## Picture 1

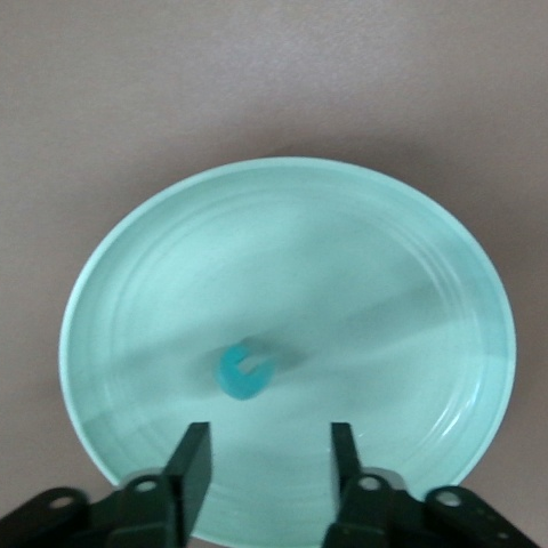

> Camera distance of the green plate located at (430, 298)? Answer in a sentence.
From the viewpoint of this photo, the green plate located at (430, 298) is 19.6 centimeters away.
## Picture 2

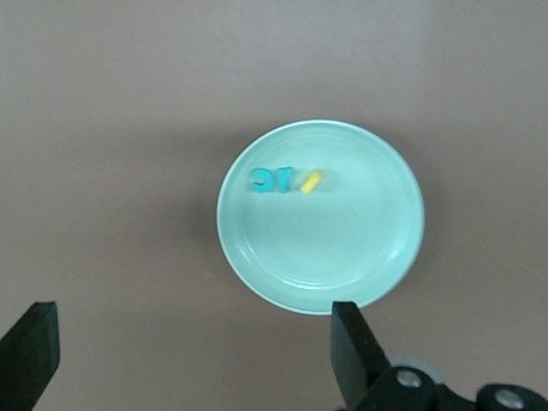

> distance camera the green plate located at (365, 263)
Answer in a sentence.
The distance between the lens and the green plate located at (365, 263) is 46.6 centimeters.
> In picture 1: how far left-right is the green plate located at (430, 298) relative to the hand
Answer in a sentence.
To be in line with the green plate located at (430, 298), the fingertips should slide 7.0 centimeters to the right.
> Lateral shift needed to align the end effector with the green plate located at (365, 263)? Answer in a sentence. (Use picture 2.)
Measured sideways from the fingers, the position of the green plate located at (365, 263) is 15.1 centimeters to the right.
